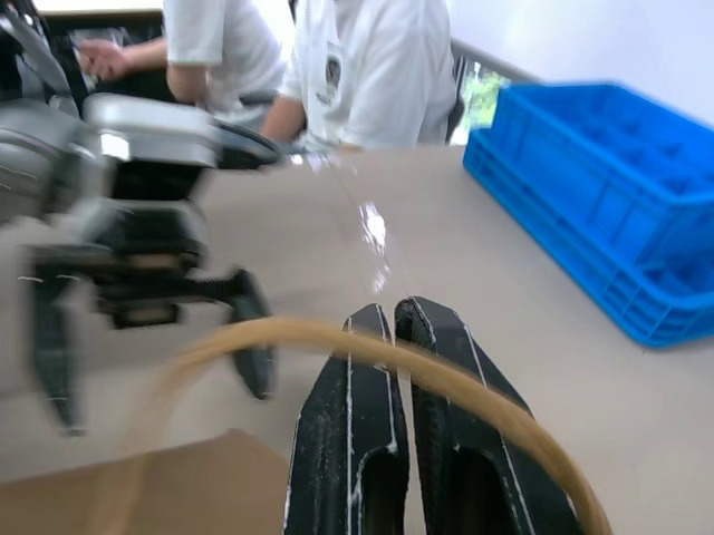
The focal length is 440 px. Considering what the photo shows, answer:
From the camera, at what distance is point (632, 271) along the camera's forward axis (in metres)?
0.39

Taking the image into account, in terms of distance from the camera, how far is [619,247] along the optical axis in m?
0.42

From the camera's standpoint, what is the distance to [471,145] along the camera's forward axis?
0.62m

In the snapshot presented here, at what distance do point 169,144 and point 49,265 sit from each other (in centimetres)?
8.1

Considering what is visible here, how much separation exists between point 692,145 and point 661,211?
21.7 cm

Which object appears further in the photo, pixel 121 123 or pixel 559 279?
pixel 559 279

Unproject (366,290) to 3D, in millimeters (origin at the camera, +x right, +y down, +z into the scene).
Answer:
(15, 21, 429)

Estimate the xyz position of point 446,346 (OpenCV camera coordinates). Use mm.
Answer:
(16, 13, 73)

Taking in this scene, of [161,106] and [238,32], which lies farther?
[238,32]

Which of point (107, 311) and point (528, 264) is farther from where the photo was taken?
point (528, 264)

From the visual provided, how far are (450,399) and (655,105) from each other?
0.68 m

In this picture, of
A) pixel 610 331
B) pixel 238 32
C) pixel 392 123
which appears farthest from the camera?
pixel 238 32

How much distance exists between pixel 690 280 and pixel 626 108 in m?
0.29

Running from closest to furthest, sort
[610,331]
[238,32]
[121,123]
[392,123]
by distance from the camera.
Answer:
[121,123], [610,331], [392,123], [238,32]

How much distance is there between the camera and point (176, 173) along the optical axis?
22.2 centimetres

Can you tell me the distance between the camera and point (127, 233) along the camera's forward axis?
0.22m

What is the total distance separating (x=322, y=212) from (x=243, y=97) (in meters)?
0.82

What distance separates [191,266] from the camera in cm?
24.2

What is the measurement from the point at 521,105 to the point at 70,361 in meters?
0.53

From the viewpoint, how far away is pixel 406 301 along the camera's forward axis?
0.309ft

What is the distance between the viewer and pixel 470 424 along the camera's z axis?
2.39 inches

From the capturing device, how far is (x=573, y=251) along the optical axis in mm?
464

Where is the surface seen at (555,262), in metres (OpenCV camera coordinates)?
(0.226, -0.008, 0.484)
